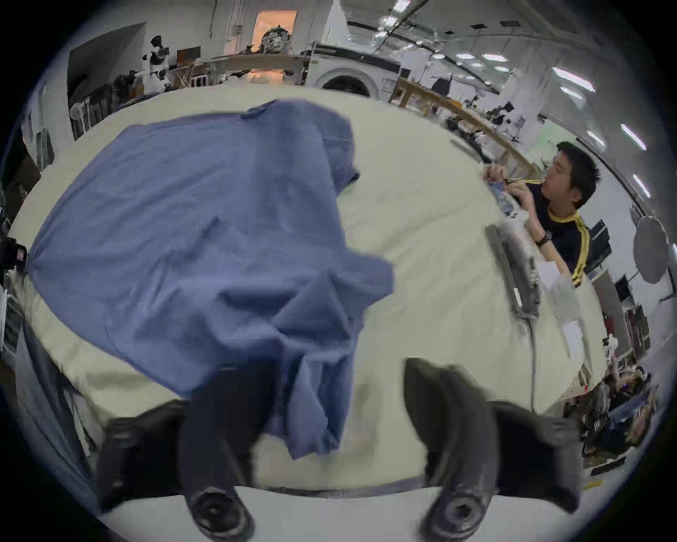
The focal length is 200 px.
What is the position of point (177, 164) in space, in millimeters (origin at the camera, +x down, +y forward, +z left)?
(-153, 200, 231)

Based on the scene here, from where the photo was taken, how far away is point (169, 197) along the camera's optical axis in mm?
168

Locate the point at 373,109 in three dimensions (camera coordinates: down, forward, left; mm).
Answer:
(-596, 573, -131)

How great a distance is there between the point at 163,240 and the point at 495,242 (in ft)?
1.422

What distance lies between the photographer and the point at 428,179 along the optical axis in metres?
0.309

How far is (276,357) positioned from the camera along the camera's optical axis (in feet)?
0.343

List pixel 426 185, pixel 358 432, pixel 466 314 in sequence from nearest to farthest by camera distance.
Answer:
pixel 358 432 < pixel 466 314 < pixel 426 185

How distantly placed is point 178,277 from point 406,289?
0.645 ft

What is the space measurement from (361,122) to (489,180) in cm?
41.7

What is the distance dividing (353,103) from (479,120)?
1.229 meters

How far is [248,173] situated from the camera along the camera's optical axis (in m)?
0.213

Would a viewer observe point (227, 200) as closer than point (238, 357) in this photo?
No

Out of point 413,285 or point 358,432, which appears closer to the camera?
point 358,432

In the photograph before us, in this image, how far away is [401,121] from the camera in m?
0.556

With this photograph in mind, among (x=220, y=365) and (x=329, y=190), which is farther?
(x=329, y=190)

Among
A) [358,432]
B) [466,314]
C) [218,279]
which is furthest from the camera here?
[466,314]

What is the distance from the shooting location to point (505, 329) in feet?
0.576

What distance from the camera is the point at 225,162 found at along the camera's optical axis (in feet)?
0.716

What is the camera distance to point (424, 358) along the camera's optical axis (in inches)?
5.59

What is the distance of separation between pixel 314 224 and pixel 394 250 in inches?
3.22

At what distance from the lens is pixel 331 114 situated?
31.6 centimetres

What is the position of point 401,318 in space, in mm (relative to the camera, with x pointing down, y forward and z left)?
(39, 156, -52)

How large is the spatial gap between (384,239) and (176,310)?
0.641 feet
